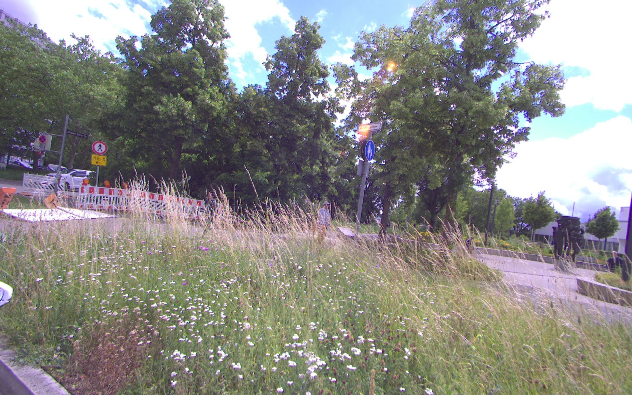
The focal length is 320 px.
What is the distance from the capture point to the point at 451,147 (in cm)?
1145

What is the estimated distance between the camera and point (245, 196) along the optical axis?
1776cm

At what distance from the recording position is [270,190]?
1607cm

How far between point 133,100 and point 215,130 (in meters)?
4.40

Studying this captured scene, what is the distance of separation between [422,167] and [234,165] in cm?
1130

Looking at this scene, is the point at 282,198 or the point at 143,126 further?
the point at 282,198

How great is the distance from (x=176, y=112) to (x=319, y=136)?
320 inches

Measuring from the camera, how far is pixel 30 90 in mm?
32634

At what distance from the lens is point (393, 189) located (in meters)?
16.0

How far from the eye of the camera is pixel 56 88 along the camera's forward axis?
28.3m

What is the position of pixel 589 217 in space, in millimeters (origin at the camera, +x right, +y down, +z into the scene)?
(27169, 1062, 32432)

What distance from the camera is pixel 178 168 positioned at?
60.6ft

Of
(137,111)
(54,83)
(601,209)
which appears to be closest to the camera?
(137,111)

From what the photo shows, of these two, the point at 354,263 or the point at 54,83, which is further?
the point at 54,83

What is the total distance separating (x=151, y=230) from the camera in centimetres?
500

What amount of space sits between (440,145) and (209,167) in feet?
46.1

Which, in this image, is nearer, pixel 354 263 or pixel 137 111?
pixel 354 263

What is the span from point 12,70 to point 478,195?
7754cm

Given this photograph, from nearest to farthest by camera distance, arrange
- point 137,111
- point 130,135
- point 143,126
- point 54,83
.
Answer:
point 143,126 → point 137,111 → point 130,135 → point 54,83

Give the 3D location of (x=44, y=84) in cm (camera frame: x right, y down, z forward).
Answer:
(-2478, -1067, 2946)

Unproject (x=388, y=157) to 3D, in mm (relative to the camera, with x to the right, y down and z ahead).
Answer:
(2557, -1706, 11752)

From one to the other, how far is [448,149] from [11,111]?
38262 millimetres

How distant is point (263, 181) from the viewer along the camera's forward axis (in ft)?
50.9
